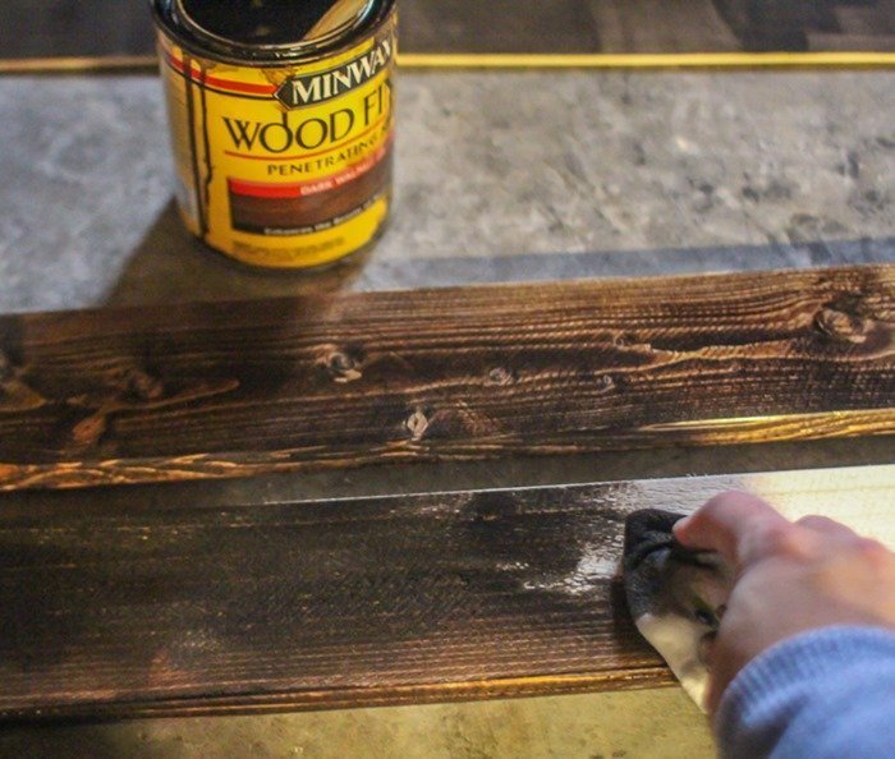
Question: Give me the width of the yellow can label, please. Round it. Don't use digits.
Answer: Three inches

